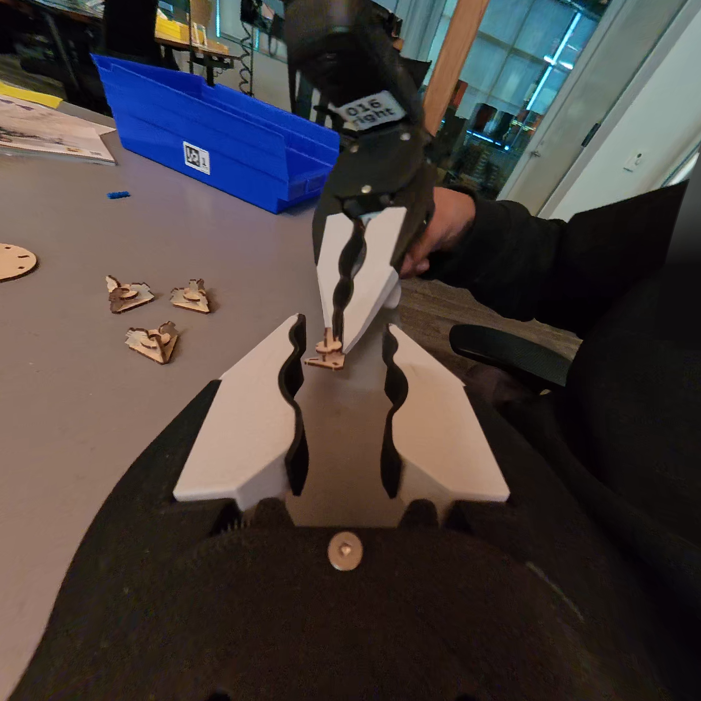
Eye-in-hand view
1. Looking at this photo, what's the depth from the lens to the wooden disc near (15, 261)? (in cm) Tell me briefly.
I'd estimate 22.4 cm.
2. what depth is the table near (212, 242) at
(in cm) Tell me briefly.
I'd estimate 33.2 cm.
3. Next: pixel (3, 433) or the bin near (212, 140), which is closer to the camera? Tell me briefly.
pixel (3, 433)
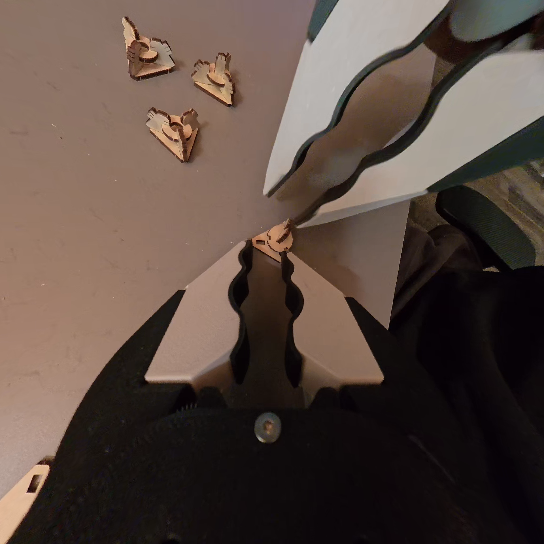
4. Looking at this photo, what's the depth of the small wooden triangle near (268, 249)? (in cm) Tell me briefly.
I'd estimate 15.5 cm.
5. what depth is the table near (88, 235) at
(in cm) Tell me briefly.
I'd estimate 12.1 cm.
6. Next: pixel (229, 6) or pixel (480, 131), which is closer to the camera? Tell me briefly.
pixel (480, 131)
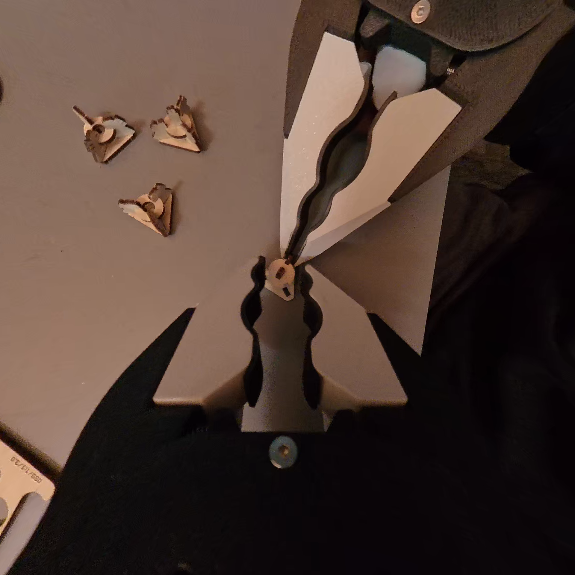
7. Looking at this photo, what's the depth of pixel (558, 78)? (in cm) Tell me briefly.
I'd estimate 17.8 cm.
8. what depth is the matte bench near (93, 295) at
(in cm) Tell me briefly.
I'd estimate 15.0 cm.
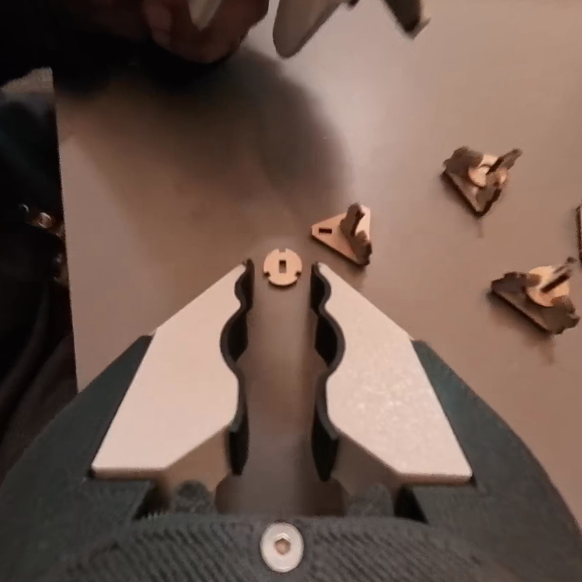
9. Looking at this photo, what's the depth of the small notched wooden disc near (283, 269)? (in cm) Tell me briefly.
I'd estimate 16.5 cm.
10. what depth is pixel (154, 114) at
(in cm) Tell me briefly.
I'd estimate 19.4 cm.
